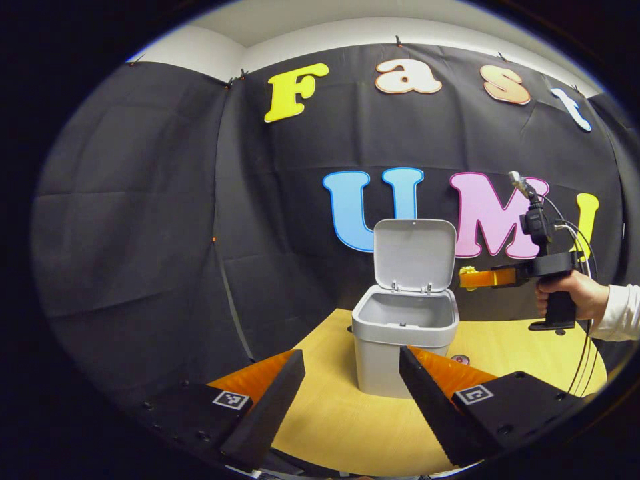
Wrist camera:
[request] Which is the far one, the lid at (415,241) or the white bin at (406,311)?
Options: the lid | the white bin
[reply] the white bin
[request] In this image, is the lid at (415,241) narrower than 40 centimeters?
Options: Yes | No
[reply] Yes
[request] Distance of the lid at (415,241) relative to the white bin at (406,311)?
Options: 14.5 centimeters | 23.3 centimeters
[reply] 23.3 centimeters
